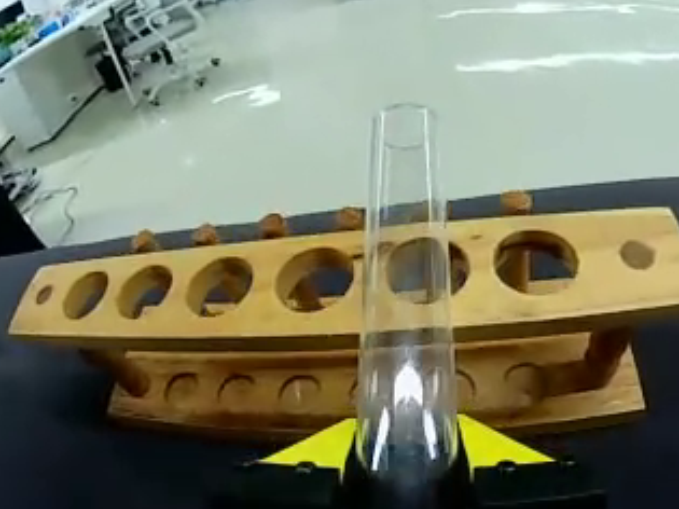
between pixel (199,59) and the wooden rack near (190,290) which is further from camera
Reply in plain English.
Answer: Probably pixel (199,59).
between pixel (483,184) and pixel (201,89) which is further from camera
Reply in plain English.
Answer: Probably pixel (201,89).
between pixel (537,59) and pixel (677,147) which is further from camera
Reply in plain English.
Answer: Probably pixel (537,59).
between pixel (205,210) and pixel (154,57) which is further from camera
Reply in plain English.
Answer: Probably pixel (154,57).
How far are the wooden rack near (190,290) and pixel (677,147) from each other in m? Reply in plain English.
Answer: The distance is about 1.87 m.
